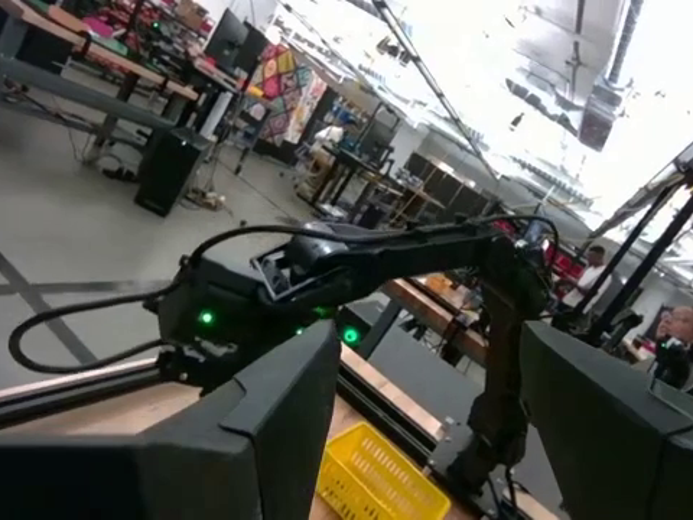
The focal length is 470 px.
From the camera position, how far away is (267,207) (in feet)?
17.091

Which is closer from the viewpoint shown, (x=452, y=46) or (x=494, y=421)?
(x=494, y=421)

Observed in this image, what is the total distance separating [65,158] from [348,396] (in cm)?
354.8

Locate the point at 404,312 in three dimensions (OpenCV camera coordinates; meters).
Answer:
(0.259, 0.230, 2.031)

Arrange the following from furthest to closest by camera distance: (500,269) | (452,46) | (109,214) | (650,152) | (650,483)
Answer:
(452,46)
(650,152)
(109,214)
(500,269)
(650,483)

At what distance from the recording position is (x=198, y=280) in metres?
0.368

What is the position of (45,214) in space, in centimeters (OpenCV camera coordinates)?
(-160.5, -24.3, 266.4)

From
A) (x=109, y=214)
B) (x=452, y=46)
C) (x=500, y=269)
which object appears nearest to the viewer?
(x=500, y=269)

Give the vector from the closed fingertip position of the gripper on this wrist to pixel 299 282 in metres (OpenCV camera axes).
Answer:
(-0.059, -0.001, 0.286)

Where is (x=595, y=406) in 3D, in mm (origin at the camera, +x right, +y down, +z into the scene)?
(40, 23, 71)

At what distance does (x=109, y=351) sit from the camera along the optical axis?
194.8cm

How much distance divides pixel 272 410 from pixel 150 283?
2767mm

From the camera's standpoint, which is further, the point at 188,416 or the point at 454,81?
the point at 454,81

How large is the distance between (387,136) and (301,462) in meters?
5.447

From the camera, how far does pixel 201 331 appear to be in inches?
14.55

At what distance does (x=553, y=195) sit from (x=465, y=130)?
1167 mm

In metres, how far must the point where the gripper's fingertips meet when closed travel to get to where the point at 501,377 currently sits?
0.558

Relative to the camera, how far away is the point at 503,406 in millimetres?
639

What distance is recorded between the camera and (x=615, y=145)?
430.2 cm

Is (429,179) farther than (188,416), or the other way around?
(429,179)

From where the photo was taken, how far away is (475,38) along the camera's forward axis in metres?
4.808

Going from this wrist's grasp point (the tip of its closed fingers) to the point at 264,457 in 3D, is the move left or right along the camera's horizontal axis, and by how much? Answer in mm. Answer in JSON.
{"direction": "left", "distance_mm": 31}

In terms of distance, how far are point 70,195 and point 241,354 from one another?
3.104m

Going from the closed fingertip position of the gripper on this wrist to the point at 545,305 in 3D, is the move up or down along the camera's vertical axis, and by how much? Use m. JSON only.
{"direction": "down", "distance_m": 0.032}

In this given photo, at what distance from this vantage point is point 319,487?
54.2cm

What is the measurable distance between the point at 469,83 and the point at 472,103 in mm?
209

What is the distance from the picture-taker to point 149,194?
3.577m
